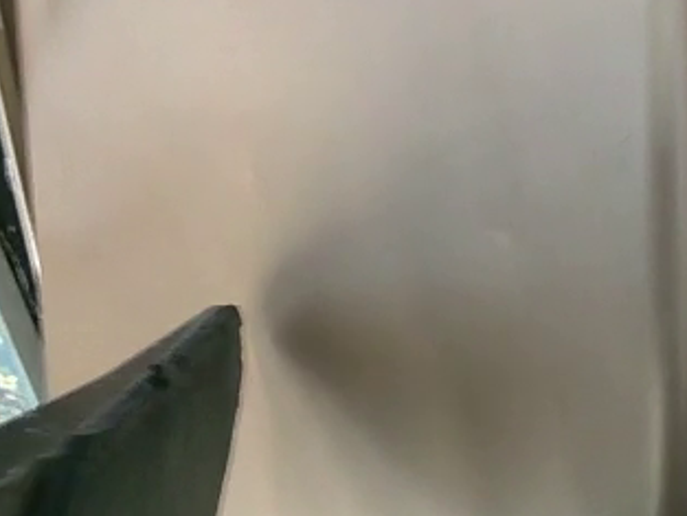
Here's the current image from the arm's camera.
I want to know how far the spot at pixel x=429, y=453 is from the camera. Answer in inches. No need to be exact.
Looks like 5 in.
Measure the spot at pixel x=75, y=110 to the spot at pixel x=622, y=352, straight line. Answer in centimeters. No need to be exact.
That's roughly 14 cm.
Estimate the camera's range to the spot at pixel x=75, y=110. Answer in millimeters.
Around 198 mm.
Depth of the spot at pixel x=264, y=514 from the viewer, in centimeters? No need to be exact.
Depth: 16 cm.
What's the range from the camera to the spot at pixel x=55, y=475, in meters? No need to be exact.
The depth is 0.09 m.
